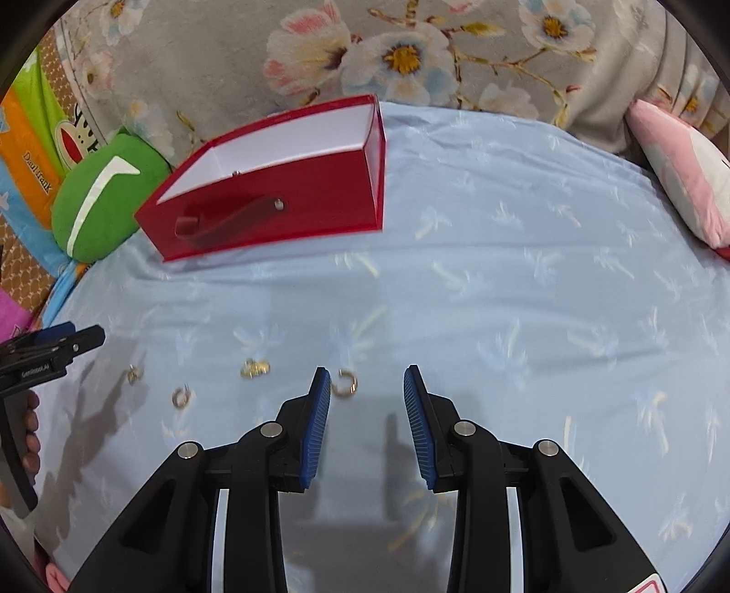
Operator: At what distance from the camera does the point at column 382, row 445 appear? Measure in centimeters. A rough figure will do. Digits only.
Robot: 15
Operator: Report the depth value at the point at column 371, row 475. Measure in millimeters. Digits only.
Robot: 136
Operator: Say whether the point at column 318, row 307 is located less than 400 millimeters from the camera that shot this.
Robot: Yes.
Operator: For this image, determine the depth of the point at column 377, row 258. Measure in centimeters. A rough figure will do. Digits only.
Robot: 25
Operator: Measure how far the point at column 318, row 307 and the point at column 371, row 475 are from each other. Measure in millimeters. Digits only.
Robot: 135
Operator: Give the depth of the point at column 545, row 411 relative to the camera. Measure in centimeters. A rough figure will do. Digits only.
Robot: 14
